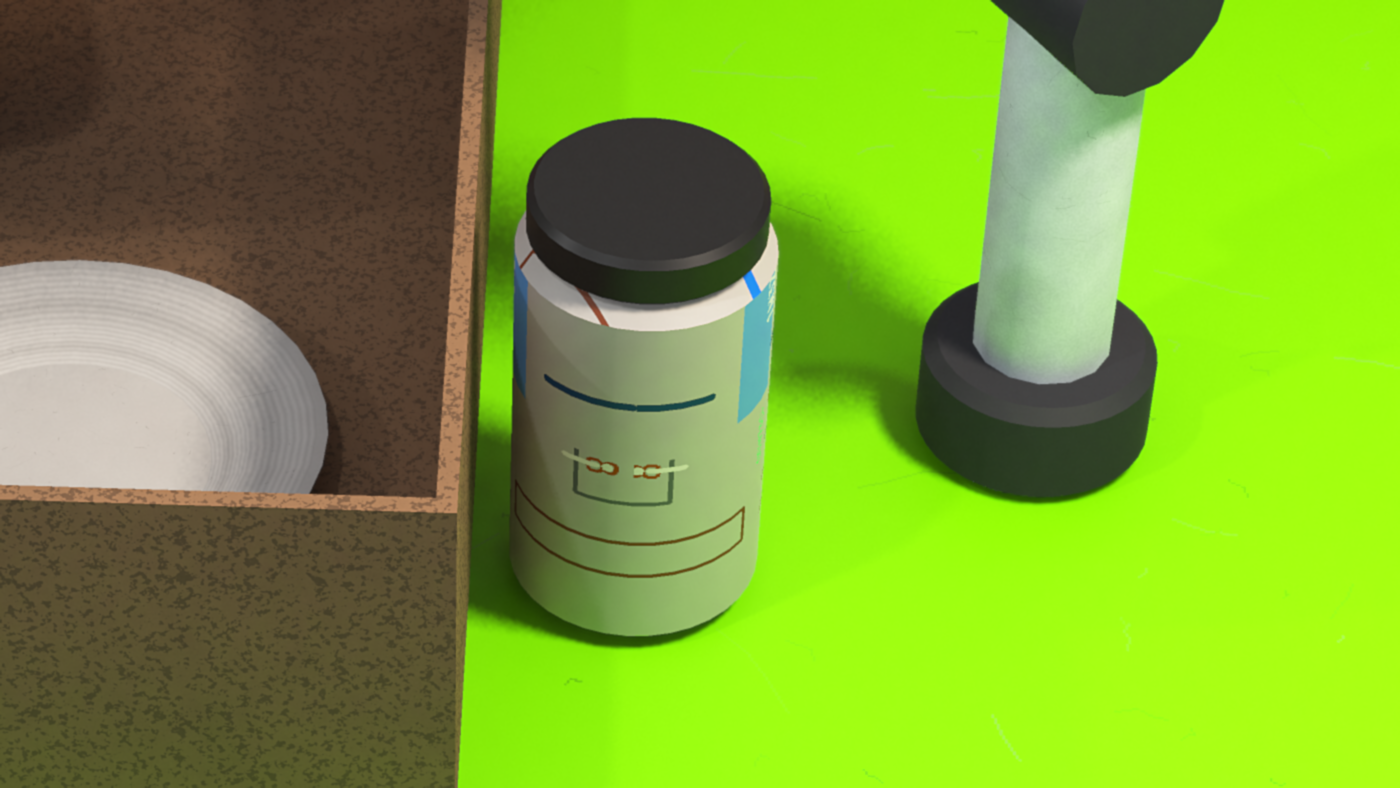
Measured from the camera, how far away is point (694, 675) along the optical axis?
3.903ft

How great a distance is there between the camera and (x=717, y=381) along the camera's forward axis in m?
1.14

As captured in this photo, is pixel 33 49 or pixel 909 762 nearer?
pixel 909 762

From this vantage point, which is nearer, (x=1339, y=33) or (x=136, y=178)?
(x=136, y=178)

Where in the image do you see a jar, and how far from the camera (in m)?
(640,375), 1.129 m

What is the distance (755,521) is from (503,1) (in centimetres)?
29.5

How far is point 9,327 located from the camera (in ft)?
4.16

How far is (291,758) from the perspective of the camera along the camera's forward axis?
3.664ft

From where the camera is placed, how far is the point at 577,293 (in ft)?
3.68

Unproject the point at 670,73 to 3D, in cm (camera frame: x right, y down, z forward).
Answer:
(-1.0, -10.5, 140.0)

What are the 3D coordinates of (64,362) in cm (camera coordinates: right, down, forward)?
(-18.9, -0.9, 126.7)

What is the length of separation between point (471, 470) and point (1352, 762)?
0.847 feet

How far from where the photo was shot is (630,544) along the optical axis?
1.17 m

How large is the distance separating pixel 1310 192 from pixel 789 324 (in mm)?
184

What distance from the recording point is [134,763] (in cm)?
111.8

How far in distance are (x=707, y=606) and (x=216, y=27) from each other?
1.051 ft

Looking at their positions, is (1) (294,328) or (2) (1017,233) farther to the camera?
(1) (294,328)

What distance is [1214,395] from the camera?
4.231ft
